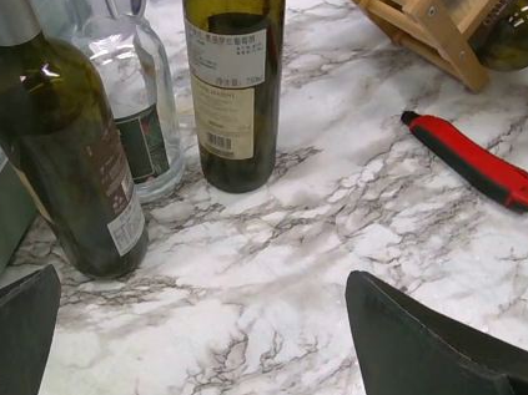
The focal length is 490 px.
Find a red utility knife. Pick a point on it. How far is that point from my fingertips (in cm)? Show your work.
Where the fingertips would meet: pixel (201, 282), depth ≈ 14.9 cm
Red utility knife: pixel (498, 180), depth ≈ 44.7 cm
Ahead = object depth − fingertip depth = 44.7 − 14.9 = 29.8 cm
Right of the fingertips ≈ 26.0 cm
Down from the fingertips ≈ -5.6 cm
Distance = √(ahead² + right² + down²) = √(29.8² + 26.0² + (-5.6)²) = 39.9 cm
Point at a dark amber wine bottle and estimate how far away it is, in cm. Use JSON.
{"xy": [46, 109], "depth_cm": 27.7}
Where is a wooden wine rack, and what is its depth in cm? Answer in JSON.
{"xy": [423, 26], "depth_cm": 38.5}
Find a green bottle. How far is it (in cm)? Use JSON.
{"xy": [514, 39], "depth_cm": 45.7}
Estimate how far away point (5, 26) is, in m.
0.249
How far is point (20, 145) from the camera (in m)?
0.291
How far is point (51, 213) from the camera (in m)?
0.347
